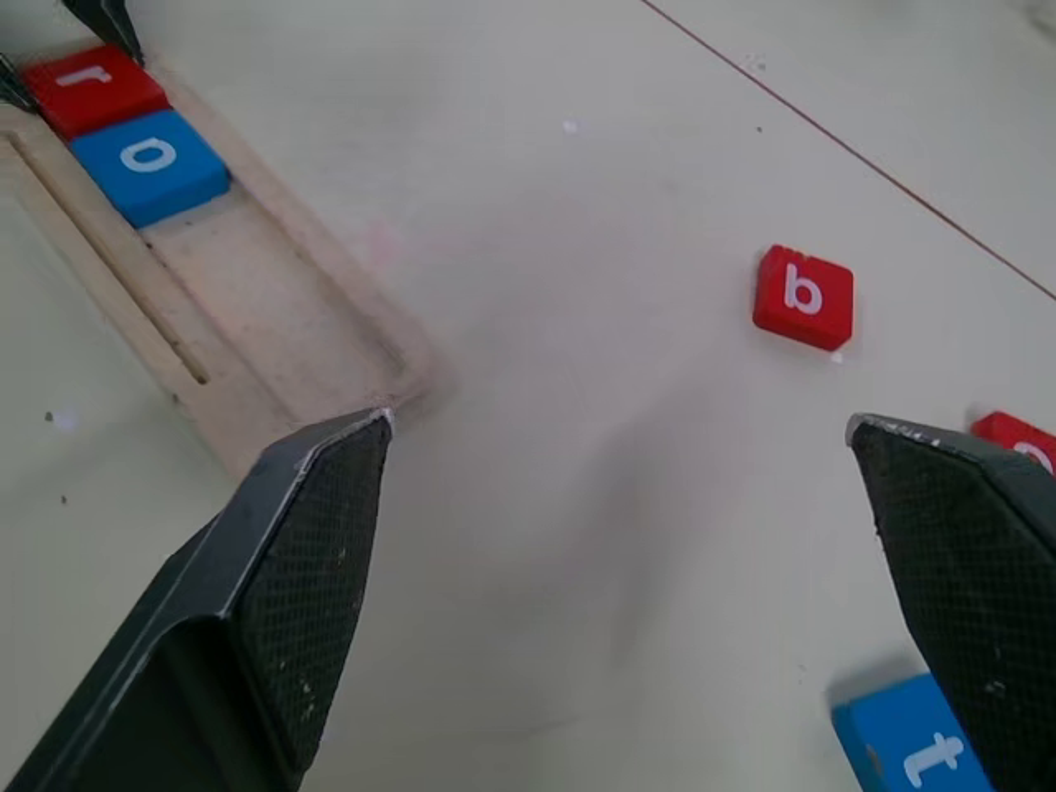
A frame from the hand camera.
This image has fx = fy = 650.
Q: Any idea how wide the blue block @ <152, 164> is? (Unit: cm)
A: 3.1cm
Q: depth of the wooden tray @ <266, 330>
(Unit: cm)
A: 17.2cm
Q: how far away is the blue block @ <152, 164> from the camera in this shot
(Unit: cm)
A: 18.2cm
